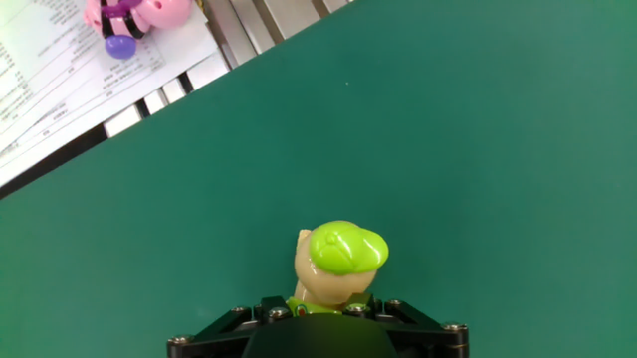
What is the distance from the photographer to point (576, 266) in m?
0.28

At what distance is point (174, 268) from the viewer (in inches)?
12.93

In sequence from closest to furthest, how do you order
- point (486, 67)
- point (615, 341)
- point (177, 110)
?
point (615, 341) < point (486, 67) < point (177, 110)

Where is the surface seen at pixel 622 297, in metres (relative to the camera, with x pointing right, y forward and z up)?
(0.183, 0.274, -0.069)

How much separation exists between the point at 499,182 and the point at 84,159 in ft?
1.02

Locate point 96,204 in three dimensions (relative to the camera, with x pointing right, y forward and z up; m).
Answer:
(-0.175, 0.349, -0.015)

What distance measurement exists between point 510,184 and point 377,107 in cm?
10.4

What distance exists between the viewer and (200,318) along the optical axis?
318 millimetres

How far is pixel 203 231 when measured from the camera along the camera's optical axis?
12.99 inches

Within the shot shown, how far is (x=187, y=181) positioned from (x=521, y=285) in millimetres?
243

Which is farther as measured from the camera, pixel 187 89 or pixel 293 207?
pixel 187 89

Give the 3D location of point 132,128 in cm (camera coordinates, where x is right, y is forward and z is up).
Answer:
(-14.8, 35.3, 4.4)

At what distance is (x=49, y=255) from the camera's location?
348mm

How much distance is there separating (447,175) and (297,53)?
5.69 inches

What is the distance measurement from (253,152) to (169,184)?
69mm

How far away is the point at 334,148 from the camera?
32.3 centimetres

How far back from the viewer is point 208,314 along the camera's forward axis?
0.32m

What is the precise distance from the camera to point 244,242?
0.32m

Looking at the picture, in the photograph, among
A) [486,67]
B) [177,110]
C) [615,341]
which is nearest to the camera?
[615,341]

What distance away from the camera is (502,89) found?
1.016 feet

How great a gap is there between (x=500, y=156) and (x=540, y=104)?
0.146ft

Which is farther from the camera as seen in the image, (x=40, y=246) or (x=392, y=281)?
(x=40, y=246)
